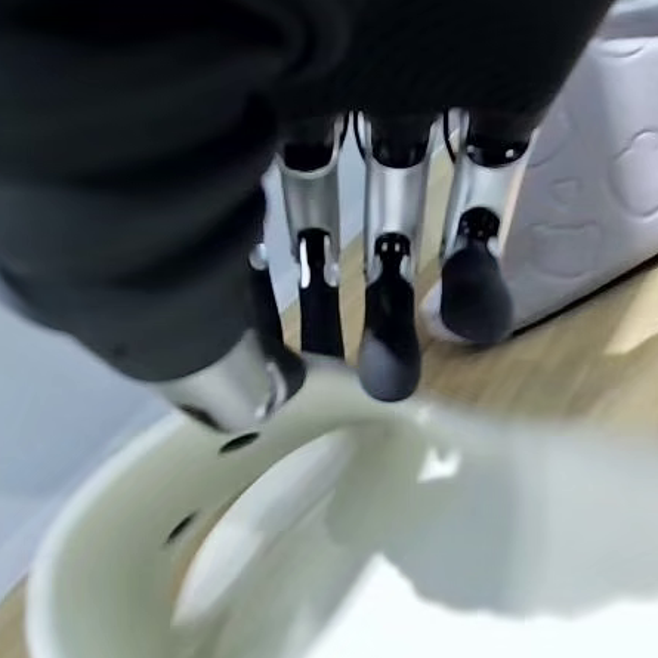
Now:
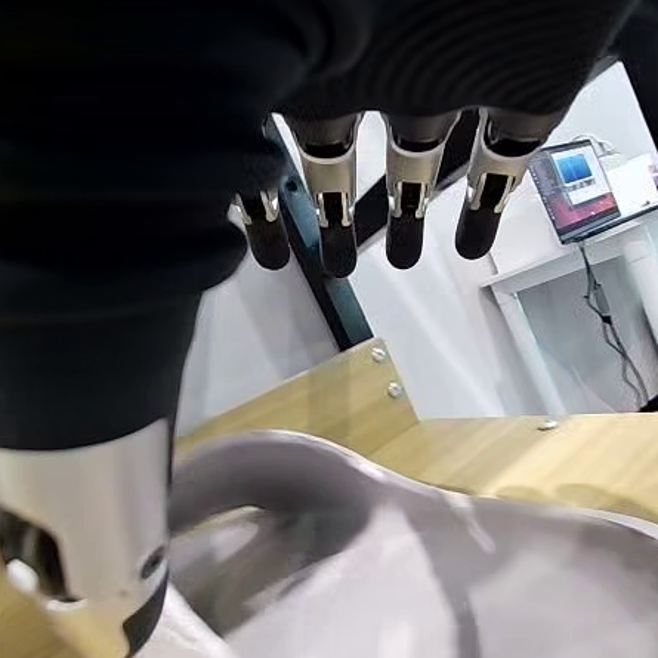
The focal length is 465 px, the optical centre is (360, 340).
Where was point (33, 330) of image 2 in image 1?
on the gripper
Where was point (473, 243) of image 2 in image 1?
moved
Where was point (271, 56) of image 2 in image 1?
on the gripper
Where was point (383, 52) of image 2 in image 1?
on the gripper
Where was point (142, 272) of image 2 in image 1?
on the gripper
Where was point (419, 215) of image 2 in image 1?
moved
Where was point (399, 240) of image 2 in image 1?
moved
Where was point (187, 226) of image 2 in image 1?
on the gripper
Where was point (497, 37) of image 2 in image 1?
on the gripper
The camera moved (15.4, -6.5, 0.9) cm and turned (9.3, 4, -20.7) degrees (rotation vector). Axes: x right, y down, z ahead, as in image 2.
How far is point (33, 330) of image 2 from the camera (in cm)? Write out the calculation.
In image 1: it moves with the camera, so can't triangulate
Depth by eye ≈ 4.8 cm
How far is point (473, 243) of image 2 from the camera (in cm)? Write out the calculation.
In image 1: it moved, so can't triangulate
Depth by eye ≈ 16.7 cm
